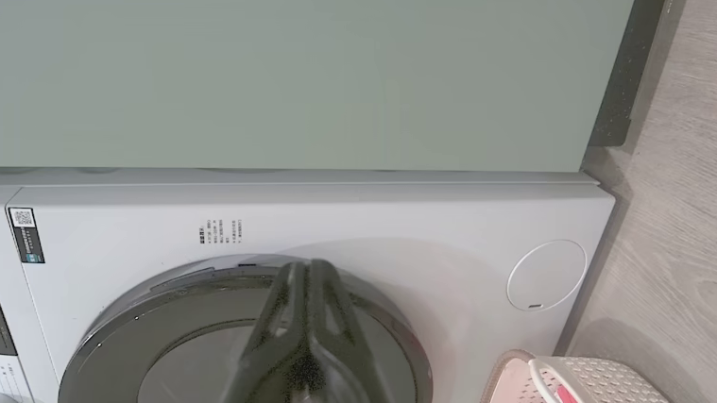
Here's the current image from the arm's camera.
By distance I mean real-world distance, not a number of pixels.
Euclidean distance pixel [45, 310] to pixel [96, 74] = 0.293 m.
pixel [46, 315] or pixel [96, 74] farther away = Pixel [46, 315].
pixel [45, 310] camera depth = 0.512 m.
